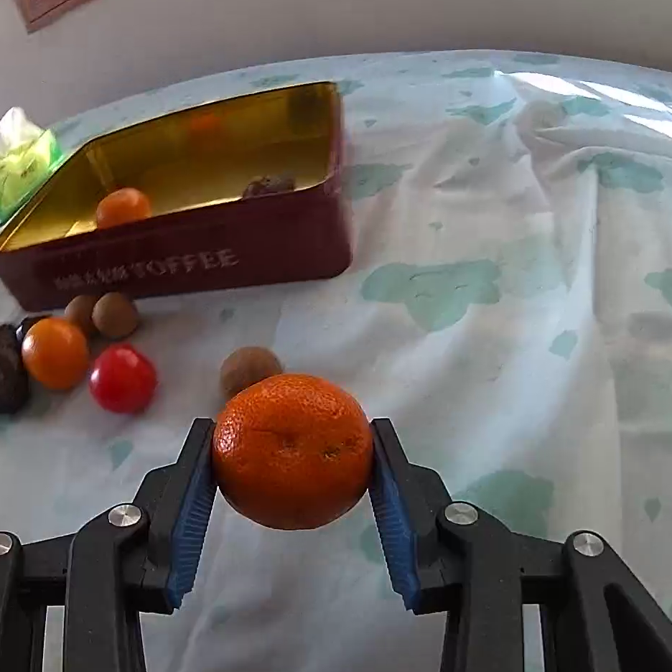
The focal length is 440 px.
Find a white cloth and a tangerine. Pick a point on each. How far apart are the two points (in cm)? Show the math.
White cloth: pixel (523, 204), depth ≈ 22.1 cm
Tangerine: pixel (292, 450), depth ≈ 9.6 cm
Difference in the image plane ≈ 16.2 cm
Depth difference = 22.1 - 9.6 = 12.5 cm
Straight-line distance = sqrt(difference in the image plane^2 + depth difference^2) = sqrt(16.2^2 + 12.5^2) = 20.5 cm
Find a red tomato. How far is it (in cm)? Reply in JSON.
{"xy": [124, 382], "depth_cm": 17.8}
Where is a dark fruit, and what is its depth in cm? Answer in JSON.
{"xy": [1, 388], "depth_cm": 19.9}
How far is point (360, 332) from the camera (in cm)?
19.2
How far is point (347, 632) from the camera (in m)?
0.109
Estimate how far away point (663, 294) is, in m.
0.161
